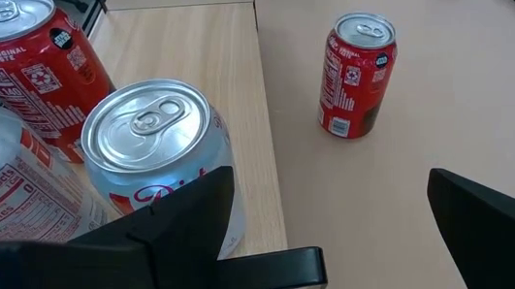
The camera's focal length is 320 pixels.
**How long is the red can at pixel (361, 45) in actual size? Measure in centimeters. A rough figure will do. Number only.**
13

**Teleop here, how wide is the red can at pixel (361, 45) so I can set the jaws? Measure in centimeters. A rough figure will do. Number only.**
6

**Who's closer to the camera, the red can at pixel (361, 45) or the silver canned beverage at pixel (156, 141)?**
silver canned beverage

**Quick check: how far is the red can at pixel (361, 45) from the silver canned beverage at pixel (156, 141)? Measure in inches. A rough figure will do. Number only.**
7

